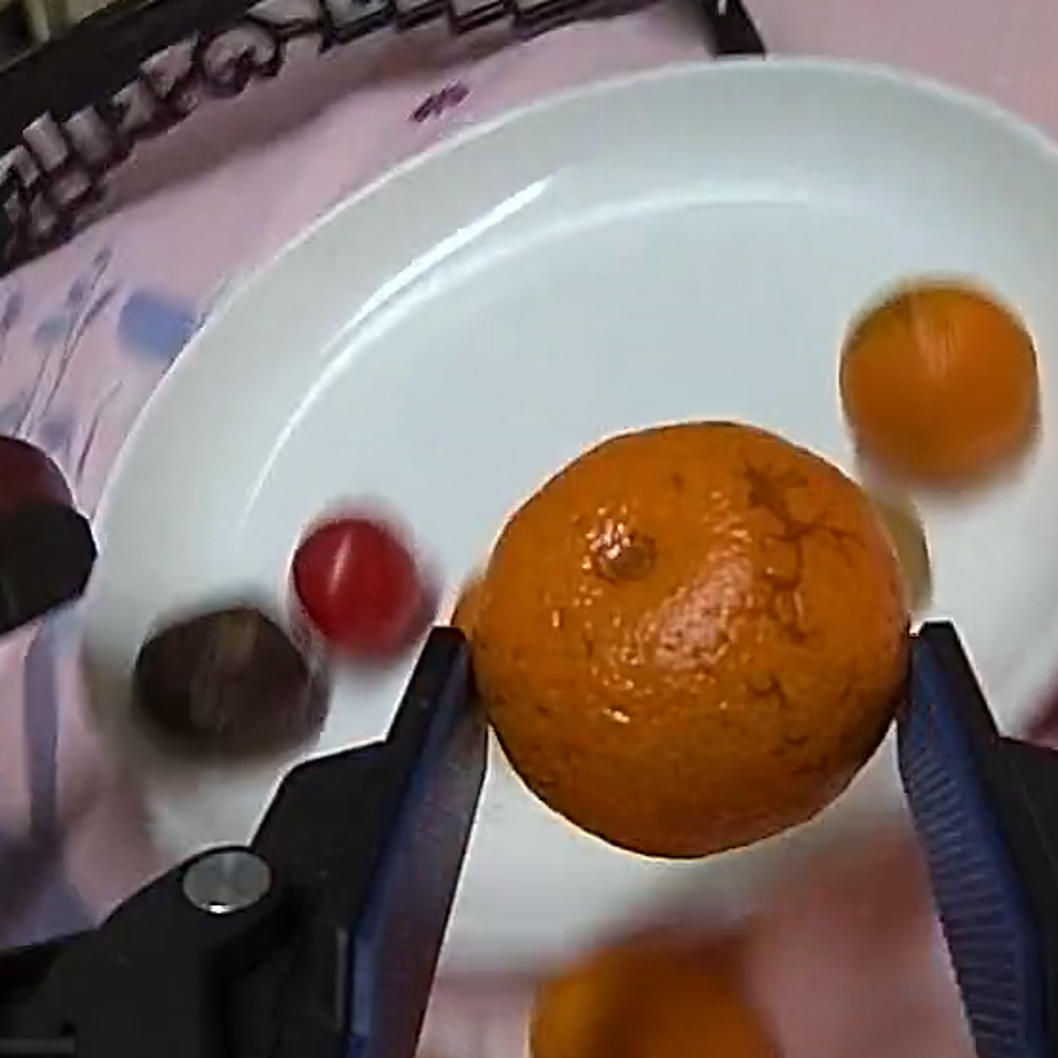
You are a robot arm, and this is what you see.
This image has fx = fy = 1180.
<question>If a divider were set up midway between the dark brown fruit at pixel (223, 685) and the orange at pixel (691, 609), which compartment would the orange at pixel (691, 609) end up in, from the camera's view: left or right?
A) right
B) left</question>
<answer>A)</answer>
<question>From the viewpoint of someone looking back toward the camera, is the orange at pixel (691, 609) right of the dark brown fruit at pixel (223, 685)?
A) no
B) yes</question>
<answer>A)</answer>
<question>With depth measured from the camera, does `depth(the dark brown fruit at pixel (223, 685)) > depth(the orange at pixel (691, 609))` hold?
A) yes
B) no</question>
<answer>A)</answer>
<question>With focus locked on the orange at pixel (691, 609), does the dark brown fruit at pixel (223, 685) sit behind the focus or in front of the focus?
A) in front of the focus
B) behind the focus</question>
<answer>B)</answer>
